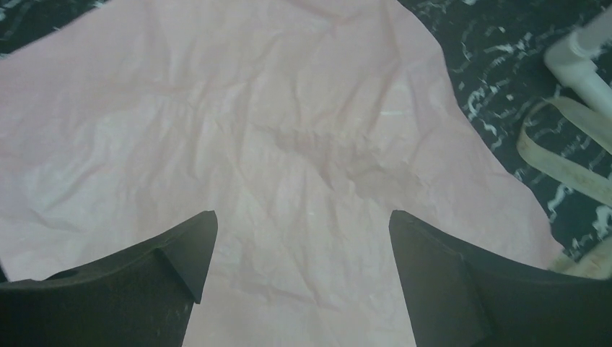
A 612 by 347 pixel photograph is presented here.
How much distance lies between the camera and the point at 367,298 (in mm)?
338

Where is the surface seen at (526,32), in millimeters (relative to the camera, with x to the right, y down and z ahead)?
(277, -181, 390)

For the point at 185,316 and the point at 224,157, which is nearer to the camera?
the point at 185,316

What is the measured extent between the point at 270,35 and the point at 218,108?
112mm

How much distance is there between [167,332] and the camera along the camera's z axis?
0.096 meters

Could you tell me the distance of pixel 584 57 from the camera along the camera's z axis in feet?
1.104

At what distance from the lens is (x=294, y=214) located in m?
0.354

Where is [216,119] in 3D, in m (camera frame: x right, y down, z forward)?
(-0.107, -0.068, 0.372)

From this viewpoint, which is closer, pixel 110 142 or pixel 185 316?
pixel 185 316

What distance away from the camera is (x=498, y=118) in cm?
37.1

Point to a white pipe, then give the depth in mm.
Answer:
(581, 61), 340 mm

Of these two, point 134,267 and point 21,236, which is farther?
point 21,236

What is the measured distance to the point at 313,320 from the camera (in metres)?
0.335

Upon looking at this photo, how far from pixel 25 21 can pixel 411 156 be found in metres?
0.520

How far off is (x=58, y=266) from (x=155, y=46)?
0.909 ft

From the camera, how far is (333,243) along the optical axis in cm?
34.7

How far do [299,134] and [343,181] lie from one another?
75mm

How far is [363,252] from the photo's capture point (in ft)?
1.132

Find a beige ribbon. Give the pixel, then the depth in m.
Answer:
[560, 167], 0.357 m
